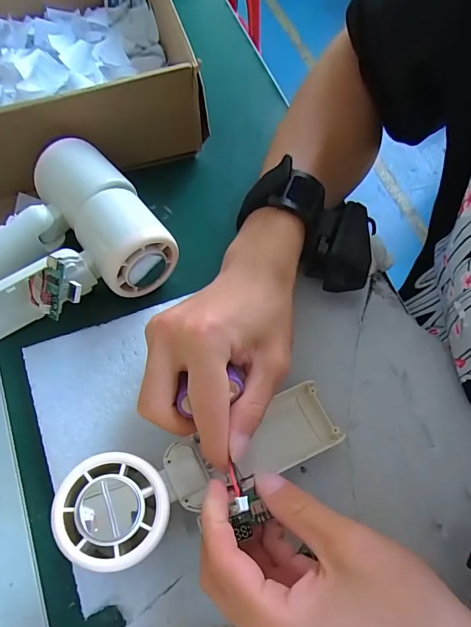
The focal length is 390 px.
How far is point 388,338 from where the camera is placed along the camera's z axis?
28.6 centimetres

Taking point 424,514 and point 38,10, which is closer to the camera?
point 424,514

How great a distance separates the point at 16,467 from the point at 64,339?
0.092m

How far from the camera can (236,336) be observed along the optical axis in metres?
0.200

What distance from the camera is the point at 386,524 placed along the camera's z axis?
0.229m

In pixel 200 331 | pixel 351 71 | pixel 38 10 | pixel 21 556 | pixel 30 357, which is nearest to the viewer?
pixel 200 331

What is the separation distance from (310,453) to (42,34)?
431 millimetres

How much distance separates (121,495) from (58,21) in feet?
1.450

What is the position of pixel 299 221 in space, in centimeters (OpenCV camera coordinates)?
(4.1, -5.6, 26.7)

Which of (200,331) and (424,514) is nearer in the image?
(200,331)

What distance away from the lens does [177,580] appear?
0.208 meters

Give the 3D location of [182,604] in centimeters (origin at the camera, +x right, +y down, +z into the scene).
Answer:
(-3.0, 16.7, 20.2)

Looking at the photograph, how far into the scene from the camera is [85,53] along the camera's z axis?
14.95 inches

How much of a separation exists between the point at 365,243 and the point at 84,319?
0.203m

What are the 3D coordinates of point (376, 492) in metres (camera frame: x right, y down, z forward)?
(0.090, 0.115, 0.239)

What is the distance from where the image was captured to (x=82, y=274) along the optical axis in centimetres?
27.6

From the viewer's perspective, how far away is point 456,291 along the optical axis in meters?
0.257

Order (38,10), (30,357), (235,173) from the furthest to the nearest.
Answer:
(38,10), (235,173), (30,357)

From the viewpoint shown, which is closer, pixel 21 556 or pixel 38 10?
pixel 21 556

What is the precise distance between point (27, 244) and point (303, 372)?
21.8 centimetres

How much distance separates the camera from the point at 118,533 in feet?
0.571

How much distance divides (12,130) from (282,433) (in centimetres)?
28.2

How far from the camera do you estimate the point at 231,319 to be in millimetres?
202
